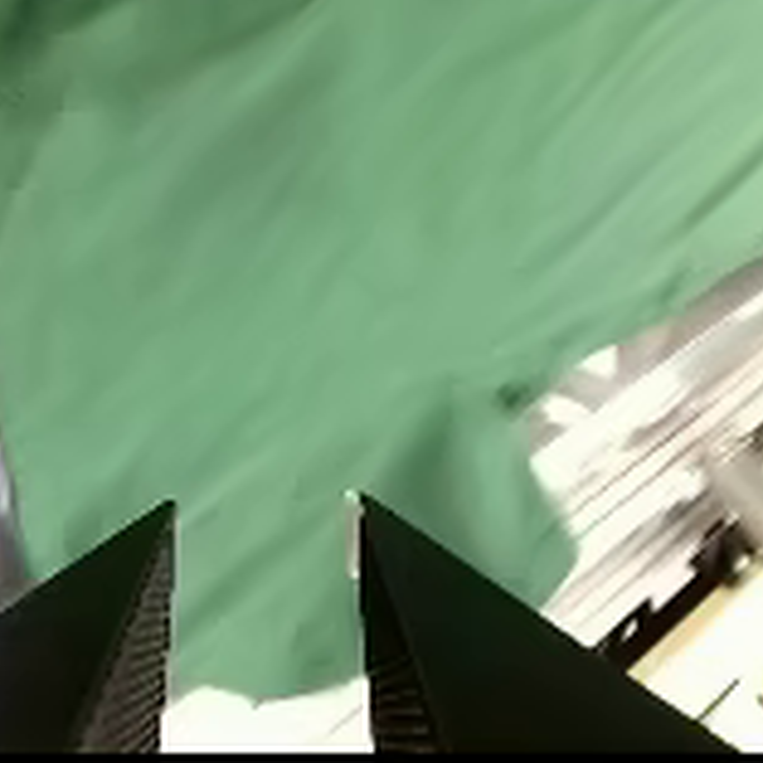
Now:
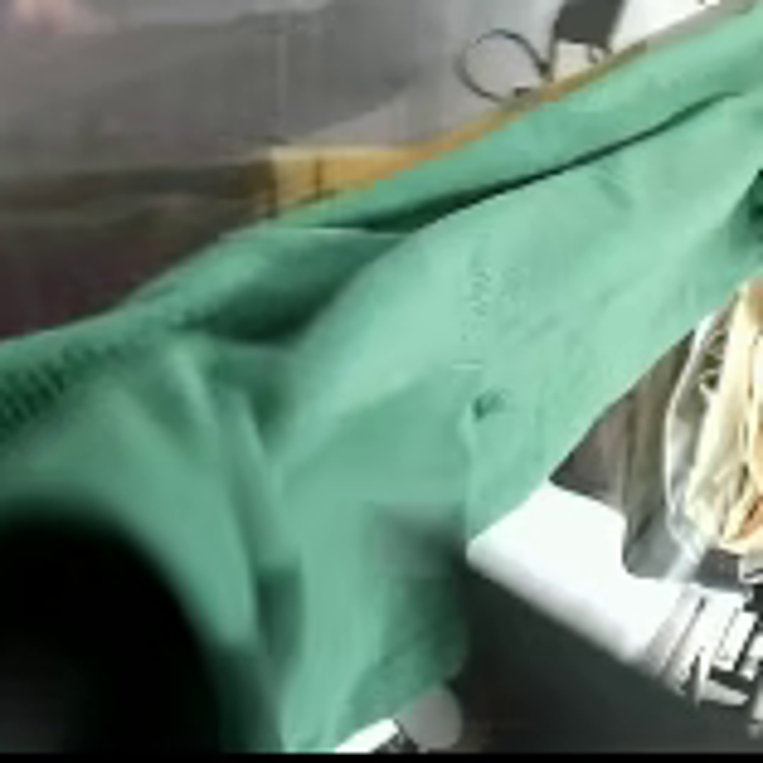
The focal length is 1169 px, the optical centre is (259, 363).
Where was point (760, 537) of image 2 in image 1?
out of view
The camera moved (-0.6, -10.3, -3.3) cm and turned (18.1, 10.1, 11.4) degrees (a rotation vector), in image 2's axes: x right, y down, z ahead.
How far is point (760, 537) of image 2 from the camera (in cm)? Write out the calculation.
In image 1: out of view, so can't triangulate
Estimated depth ~ 99.0 cm
